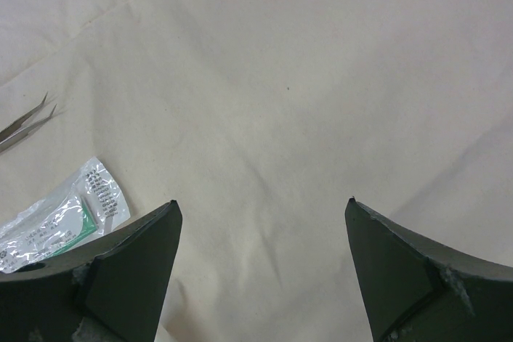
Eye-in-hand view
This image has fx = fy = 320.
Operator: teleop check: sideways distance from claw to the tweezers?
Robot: 20.8cm to the left.
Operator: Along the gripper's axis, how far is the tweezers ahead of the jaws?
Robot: Roughly 10.7cm.
